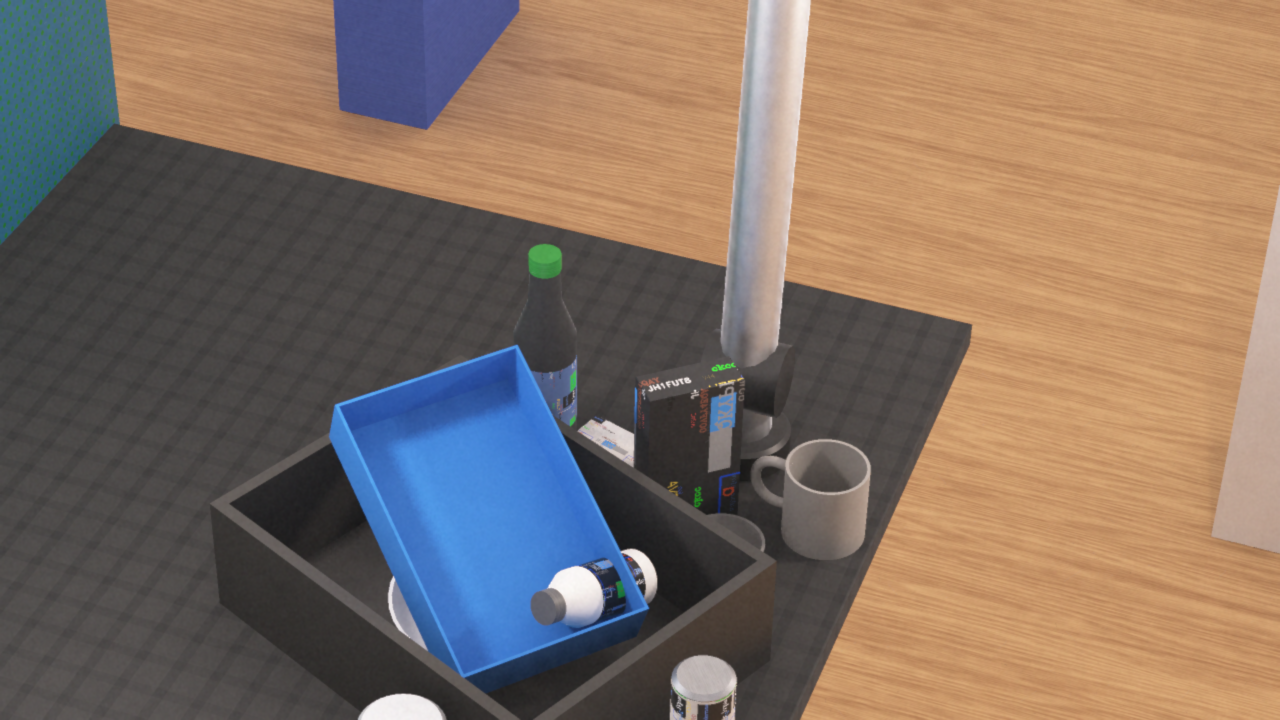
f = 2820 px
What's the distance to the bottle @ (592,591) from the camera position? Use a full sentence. The camera's distance to the bottle @ (592,591) comes out to 2.40 metres.
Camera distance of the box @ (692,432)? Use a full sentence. The camera is separated from the box @ (692,432) by 2.57 metres.
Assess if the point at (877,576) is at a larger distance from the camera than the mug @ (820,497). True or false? true
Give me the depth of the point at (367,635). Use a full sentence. The point at (367,635) is at a depth of 2.38 metres.
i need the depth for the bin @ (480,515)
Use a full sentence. The estimated depth of the bin @ (480,515) from the camera is 2.47 metres.
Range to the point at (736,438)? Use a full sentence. The z-distance from the camera to the point at (736,438) is 2.60 metres.
